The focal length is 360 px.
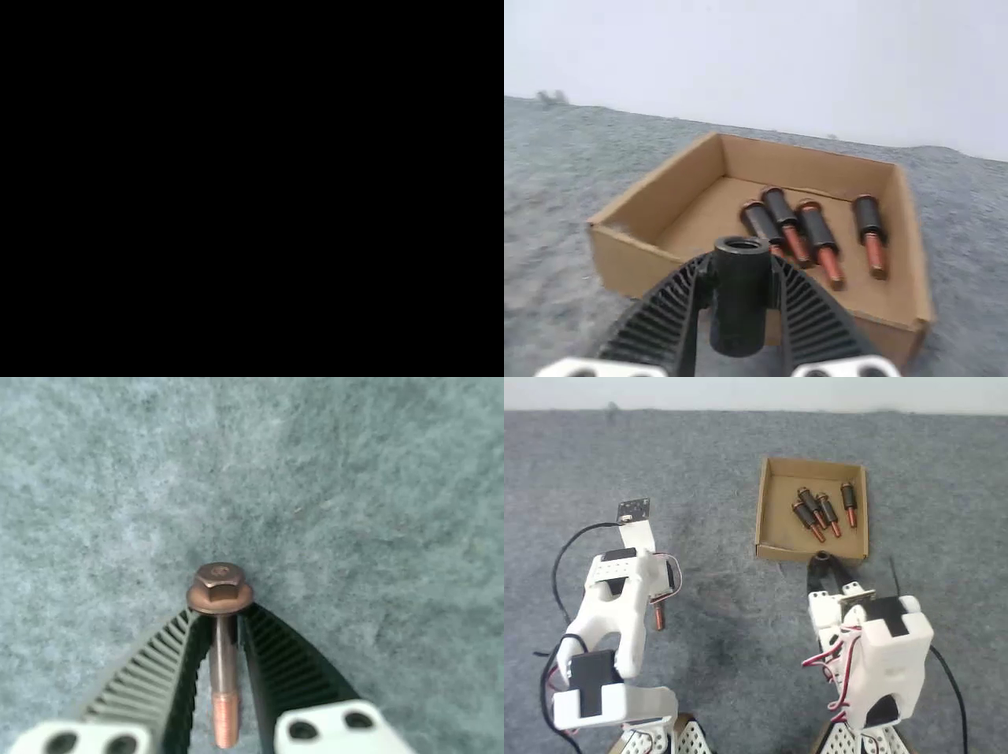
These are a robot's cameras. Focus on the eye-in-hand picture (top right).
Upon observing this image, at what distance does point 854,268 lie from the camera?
212 mm

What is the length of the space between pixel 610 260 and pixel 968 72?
1.213 feet

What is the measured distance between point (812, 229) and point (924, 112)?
0.824 ft

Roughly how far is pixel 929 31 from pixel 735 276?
34.4cm

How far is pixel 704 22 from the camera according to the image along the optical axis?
391 mm

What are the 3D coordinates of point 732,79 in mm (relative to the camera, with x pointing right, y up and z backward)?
(-24, 125, -419)

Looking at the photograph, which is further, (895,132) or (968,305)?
(895,132)

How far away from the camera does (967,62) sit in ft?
1.158

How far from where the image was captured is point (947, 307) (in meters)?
0.177

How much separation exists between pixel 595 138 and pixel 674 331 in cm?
34.4

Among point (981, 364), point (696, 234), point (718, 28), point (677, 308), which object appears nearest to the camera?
point (677, 308)

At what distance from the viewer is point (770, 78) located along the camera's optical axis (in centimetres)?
40.8

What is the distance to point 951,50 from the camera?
0.350 metres

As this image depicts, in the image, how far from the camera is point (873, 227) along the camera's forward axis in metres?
0.225

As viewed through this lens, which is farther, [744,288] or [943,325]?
[943,325]

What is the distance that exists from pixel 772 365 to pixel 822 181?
0.160 metres

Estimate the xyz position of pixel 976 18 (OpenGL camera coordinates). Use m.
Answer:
(0.208, 0.157, -0.332)

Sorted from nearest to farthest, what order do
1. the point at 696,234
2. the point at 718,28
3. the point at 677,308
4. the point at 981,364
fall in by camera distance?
the point at 677,308 < the point at 981,364 < the point at 696,234 < the point at 718,28

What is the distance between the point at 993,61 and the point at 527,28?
0.527 metres

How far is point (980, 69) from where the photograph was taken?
0.354m

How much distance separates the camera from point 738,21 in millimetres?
382

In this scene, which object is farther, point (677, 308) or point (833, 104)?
point (833, 104)

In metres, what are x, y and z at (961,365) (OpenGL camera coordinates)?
(0.088, -0.076, -0.150)
